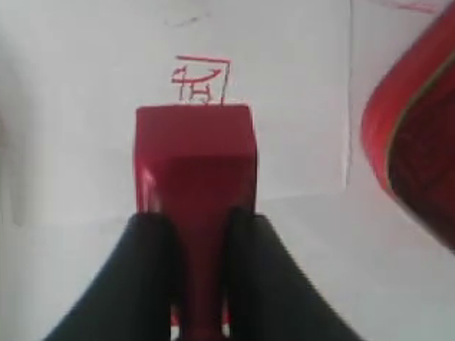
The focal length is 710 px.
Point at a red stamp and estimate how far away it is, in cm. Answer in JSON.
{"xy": [201, 79], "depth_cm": 21.0}
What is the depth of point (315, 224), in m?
0.230
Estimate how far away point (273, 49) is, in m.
0.210
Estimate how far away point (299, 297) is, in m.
0.088
